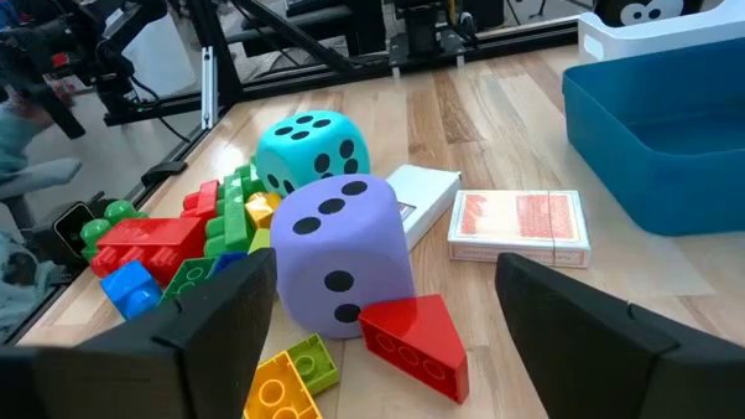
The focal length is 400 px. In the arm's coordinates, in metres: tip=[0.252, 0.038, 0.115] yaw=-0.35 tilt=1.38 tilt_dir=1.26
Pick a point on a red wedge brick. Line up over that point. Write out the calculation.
Red wedge brick: at (413, 336)
Spot straight below the gripper: below the picture
Gap right in the picture ≈ 0.003 m
Gap up in the picture ≈ 0.061 m
Picture right, in the arm's axes = (cos(yaw), sin(yaw)) = (cos(-0.35), sin(-0.35)) = (0.939, -0.343)
Picture up, in the arm's axes = (-sin(yaw), cos(yaw)) = (0.343, 0.939)
Move = gap right · picture right + gap up · picture up = 0.003 · (0.939, -0.343) + 0.061 · (0.343, 0.939) = (0.024, 0.056) m
New position = tip + move = (0.252, 0.038) + (0.024, 0.056) = (0.276, 0.094) m
Distance to move = √(0.024² + 0.056²) = 0.061 m
Lined up already (within 0.02 m)? 0.061 ≥ 0.02, so no
